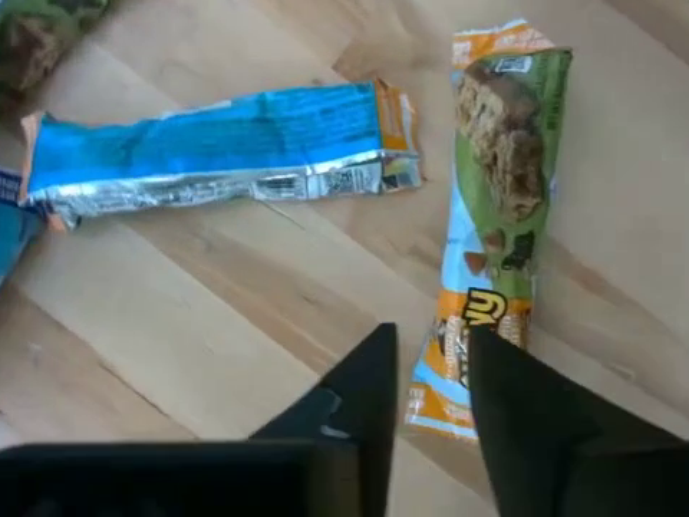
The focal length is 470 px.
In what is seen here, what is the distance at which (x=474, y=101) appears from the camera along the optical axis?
0.15 meters

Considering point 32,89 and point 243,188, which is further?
point 32,89

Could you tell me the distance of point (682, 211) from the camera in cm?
14.9

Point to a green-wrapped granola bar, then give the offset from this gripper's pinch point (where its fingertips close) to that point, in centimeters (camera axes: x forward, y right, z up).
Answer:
(500, 216), offset (3.6, 2.9, 3.4)

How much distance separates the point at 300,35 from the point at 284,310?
98mm

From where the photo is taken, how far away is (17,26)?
165 mm

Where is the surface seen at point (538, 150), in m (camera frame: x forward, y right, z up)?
(0.142, 0.062, 0.034)

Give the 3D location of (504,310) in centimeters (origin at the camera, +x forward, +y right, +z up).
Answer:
(14.4, 5.1, -1.7)

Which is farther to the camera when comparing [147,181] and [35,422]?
[35,422]

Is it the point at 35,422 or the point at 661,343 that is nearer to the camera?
the point at 661,343

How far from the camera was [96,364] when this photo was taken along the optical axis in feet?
0.58

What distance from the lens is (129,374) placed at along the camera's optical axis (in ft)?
0.58

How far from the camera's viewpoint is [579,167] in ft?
0.51

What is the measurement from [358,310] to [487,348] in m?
0.08

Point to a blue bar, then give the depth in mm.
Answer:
(216, 150), 155 mm

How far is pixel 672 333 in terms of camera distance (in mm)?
151

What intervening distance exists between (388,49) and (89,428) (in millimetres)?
175

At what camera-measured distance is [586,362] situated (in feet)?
0.51

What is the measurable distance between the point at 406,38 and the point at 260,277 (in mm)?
99
